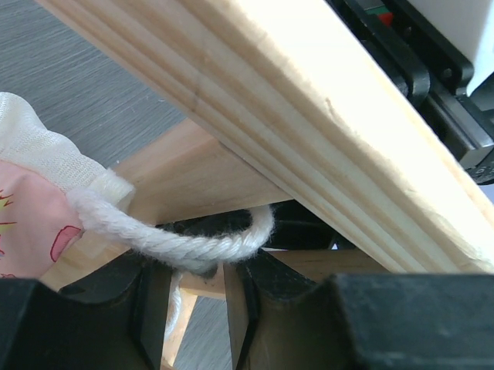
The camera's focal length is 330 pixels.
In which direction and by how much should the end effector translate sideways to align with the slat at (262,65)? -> 12 mm to the right
